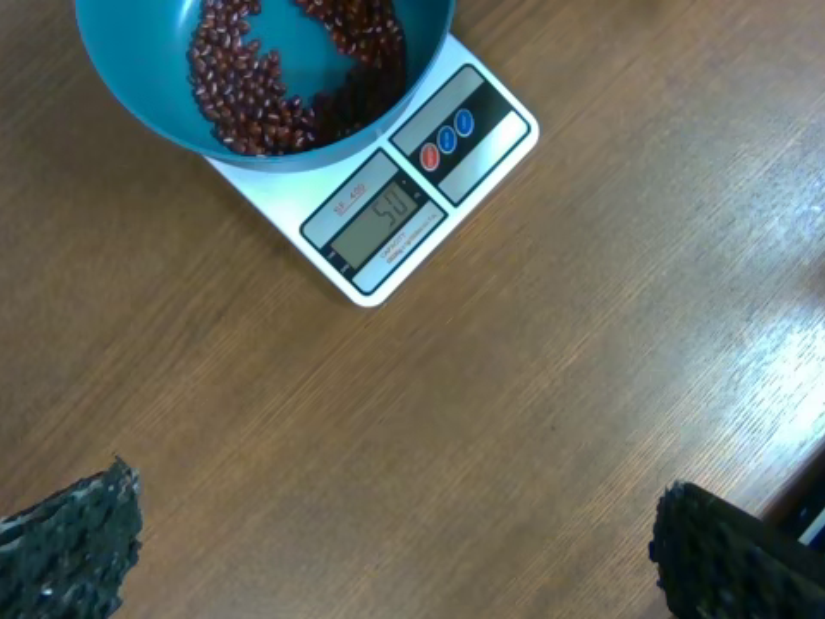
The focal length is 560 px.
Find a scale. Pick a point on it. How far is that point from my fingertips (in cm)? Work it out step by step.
Where the fingertips would meet: pixel (401, 508), depth ≈ 9.5 cm
Scale: pixel (365, 212), depth ≈ 31.9 cm
Ahead = object depth - fingertip depth = 31.9 - 9.5 = 22.4 cm
Right of the fingertips ≈ -2.3 cm
Down from the fingertips ≈ -9.0 cm
Total distance = √(ahead² + right² + down²) = √(22.4² + (-2.3)² + (-9.0)²) = 24.2 cm
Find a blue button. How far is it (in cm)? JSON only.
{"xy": [464, 119], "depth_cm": 32.6}
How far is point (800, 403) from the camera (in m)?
0.332
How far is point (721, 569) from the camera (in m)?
0.081
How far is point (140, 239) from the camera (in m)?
0.334
